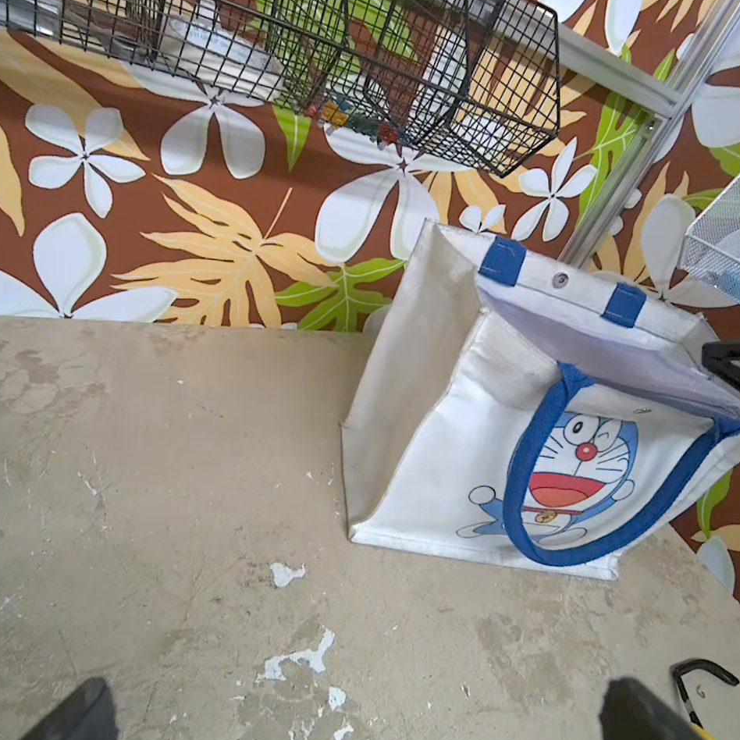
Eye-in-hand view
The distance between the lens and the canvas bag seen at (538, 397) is 378 mm.
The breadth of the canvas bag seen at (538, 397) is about 319 mm.
